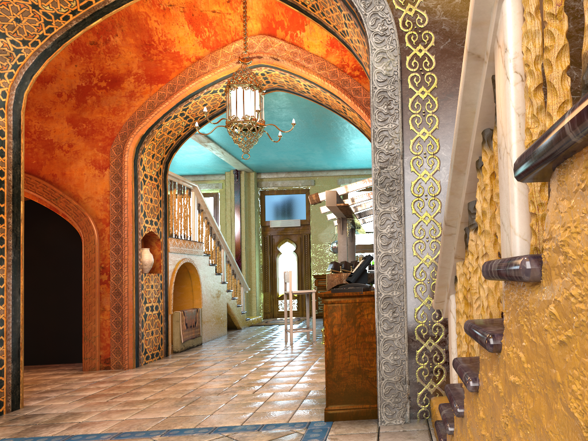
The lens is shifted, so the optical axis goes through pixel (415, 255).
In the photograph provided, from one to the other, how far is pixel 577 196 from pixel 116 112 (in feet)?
26.5

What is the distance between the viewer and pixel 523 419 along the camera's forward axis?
1.02 metres

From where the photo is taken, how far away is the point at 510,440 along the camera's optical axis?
1157 mm

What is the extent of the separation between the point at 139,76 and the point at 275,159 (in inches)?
242

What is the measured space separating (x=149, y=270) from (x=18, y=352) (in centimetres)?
282

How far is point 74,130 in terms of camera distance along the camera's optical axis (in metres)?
7.04

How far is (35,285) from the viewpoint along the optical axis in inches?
304

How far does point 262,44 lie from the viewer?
7.02m

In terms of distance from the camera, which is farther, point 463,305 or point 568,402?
point 463,305

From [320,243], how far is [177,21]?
853 cm

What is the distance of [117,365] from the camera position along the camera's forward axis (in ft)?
22.7

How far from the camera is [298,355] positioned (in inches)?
293

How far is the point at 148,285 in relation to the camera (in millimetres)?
7448

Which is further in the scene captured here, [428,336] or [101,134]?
[101,134]

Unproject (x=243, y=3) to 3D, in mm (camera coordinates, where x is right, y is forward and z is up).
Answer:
(-2229, 6298, 3250)

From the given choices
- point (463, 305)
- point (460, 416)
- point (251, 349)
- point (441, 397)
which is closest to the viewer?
point (460, 416)

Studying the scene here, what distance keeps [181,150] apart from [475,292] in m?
11.9

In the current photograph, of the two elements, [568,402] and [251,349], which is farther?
[251,349]

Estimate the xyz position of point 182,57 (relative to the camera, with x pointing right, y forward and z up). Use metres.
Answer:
(-3.38, 7.10, 2.87)

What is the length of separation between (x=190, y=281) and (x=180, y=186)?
183 cm

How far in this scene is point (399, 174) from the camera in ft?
12.7

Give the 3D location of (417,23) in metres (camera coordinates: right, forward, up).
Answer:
(0.01, 4.02, 1.91)

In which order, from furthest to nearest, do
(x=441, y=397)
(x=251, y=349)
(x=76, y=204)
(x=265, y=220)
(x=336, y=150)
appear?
(x=265, y=220)
(x=336, y=150)
(x=251, y=349)
(x=76, y=204)
(x=441, y=397)
